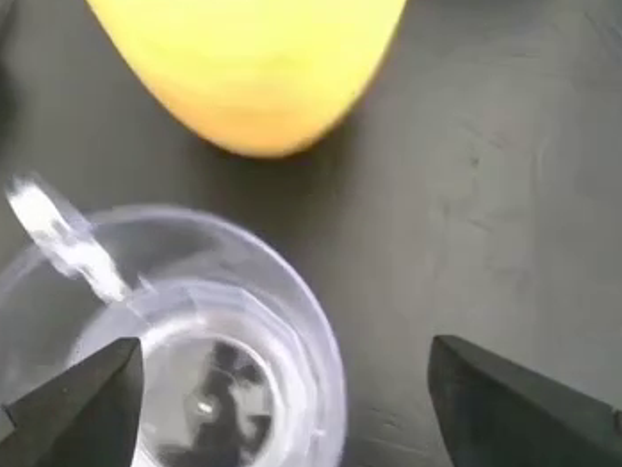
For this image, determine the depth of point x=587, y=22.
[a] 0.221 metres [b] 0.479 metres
a
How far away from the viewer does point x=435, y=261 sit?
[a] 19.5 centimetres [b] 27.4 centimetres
a
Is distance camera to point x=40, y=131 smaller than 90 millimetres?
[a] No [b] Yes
a
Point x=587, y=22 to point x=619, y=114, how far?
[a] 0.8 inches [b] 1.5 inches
b
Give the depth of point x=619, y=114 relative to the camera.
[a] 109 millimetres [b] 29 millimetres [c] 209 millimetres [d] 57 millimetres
c
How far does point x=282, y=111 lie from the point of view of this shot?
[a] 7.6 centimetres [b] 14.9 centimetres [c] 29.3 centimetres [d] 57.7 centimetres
b
